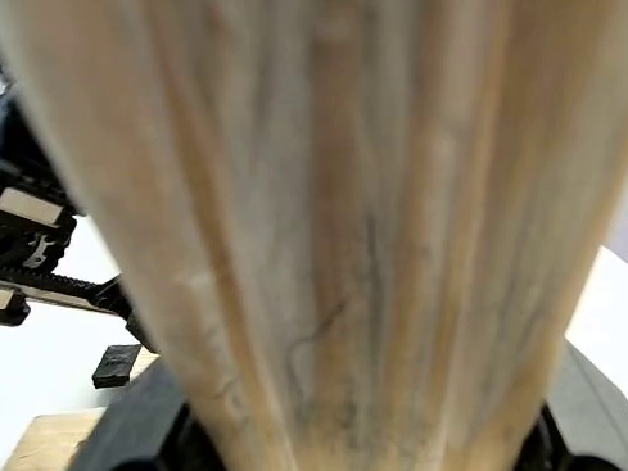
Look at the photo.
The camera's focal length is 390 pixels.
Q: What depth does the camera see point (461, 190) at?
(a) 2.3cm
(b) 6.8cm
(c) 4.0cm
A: (c) 4.0cm
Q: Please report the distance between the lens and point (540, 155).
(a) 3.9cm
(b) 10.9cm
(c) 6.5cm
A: (a) 3.9cm
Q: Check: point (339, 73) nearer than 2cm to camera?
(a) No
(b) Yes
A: (a) No
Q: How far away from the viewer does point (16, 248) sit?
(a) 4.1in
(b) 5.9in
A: (b) 5.9in
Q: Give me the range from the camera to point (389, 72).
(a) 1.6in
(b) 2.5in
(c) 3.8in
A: (a) 1.6in
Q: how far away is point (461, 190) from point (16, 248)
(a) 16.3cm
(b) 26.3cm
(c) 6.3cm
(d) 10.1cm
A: (a) 16.3cm
